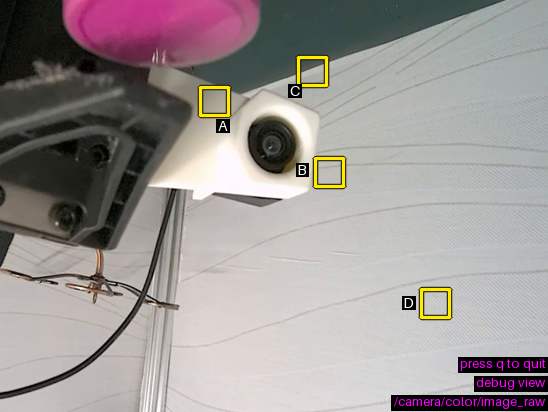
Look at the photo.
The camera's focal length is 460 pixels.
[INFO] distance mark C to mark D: 336 mm
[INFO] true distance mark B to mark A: 529 mm
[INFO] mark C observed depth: 707 mm
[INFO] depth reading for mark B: 667 mm
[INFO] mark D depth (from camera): 554 mm
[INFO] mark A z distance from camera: 145 mm
